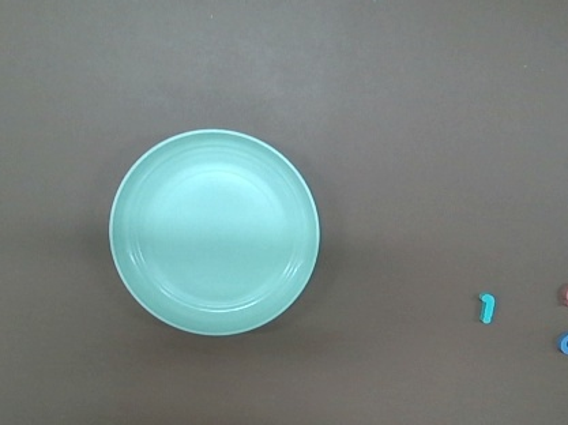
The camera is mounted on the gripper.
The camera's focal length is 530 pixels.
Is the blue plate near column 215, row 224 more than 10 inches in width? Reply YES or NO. NO
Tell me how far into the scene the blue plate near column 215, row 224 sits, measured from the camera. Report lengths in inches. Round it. 20
